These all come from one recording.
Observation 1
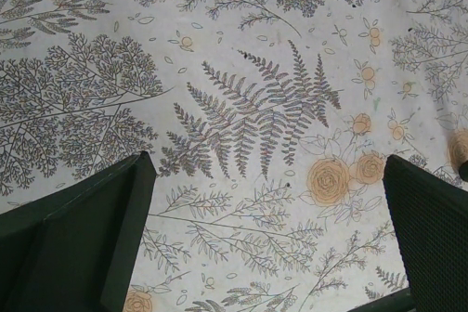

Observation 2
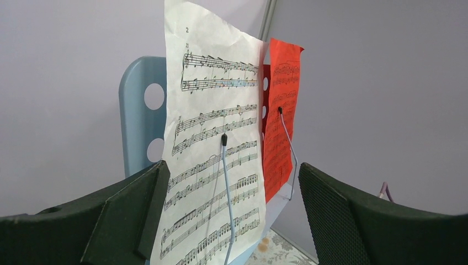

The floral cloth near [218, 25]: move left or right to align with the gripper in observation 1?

right

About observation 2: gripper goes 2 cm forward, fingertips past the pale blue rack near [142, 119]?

no

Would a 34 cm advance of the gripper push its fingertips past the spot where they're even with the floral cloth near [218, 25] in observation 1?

yes

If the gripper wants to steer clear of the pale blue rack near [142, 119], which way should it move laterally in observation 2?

right

